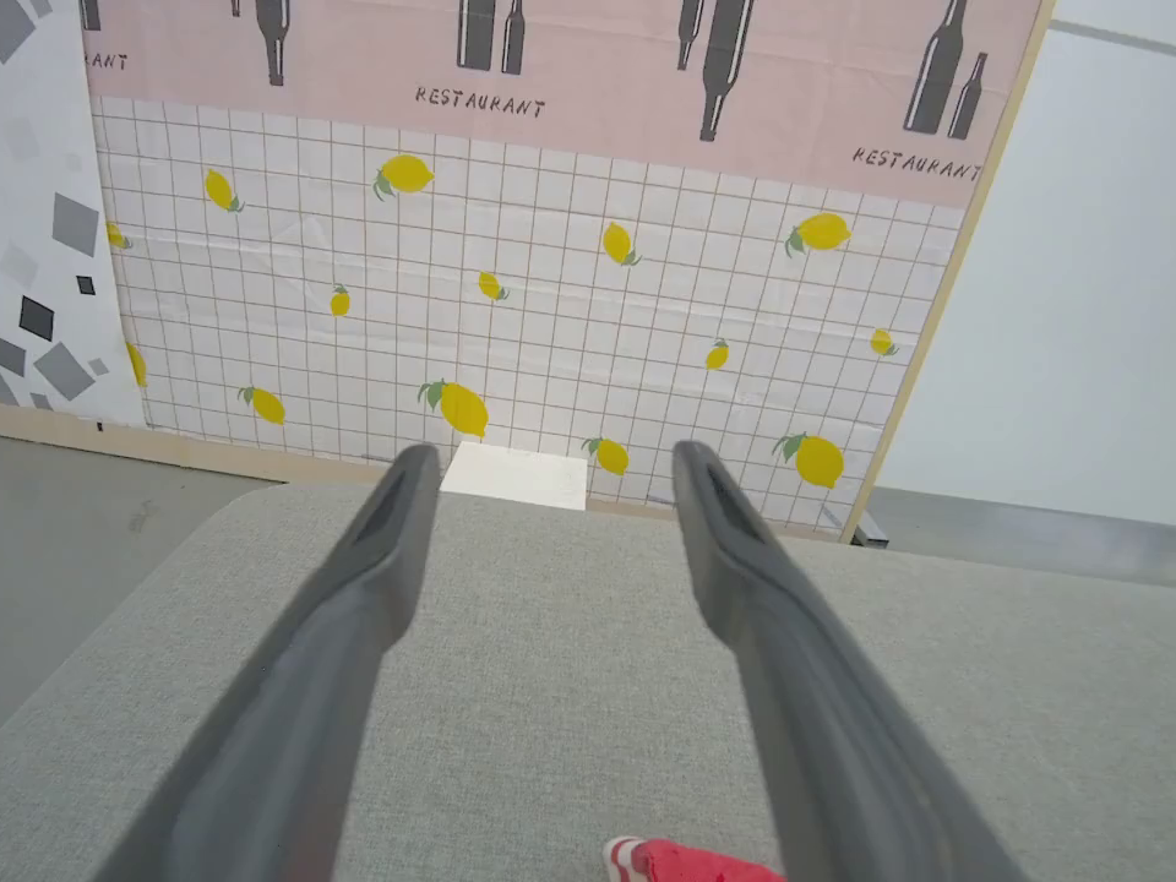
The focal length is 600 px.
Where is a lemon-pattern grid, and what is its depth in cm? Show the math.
Position in the image: (704, 335)
Opposite edges: (115, 254), (903, 371)
Apparent span = √((903 − 115)² + (371 − 254)²) = 797 px
True span ≈ 126.0 cm
Distance from the camera = focal length × true span / apparent span = 600 × 126.0 / 797 = 94.9 cm
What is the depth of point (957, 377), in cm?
108.9
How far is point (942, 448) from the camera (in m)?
1.150
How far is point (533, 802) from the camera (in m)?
0.266
